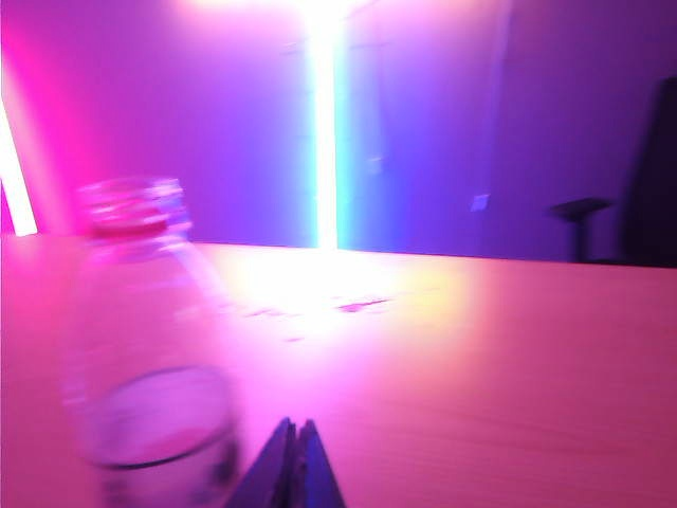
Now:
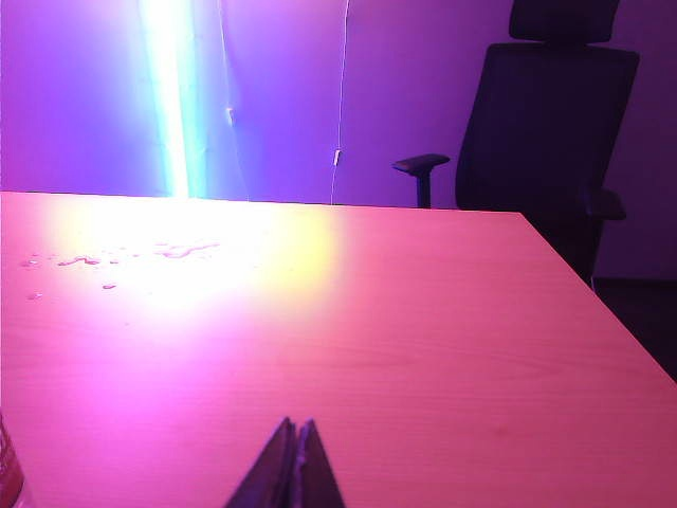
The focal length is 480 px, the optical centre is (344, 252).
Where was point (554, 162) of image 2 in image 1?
out of view
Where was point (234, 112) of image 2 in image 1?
[379, 163]
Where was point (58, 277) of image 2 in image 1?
[247, 328]
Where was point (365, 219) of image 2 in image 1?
[537, 275]
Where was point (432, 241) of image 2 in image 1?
[623, 303]
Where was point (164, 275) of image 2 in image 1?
[340, 330]
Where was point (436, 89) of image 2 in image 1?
[594, 129]
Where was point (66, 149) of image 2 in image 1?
[231, 202]
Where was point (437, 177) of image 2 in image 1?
[596, 222]
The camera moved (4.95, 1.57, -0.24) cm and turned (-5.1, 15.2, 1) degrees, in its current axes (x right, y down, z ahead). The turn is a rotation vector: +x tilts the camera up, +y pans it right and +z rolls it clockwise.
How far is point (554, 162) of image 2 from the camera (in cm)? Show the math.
In image 1: out of view, so can't triangulate
Depth by eye ≈ 134.5 cm
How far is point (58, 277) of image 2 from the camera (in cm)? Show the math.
In image 1: (247, 328)
Lens distortion: small
With the camera's turn undone = (247, 328) rotated by (5.1, -15.2, -1) degrees = (106, 293)
Disparity in x = 106 − 58 = 48 px
Pixels from centre = 106 − 344 = -238 px
Depth = (focal length × move right − pixels from centre × move ahead) ÷ disparity = (480 × 4.95 − (-238) × (-0.24)) ÷ 48 = (2376 − 57.12) ÷ 48 = 2318.88 ÷ 48 = 48.3 cm
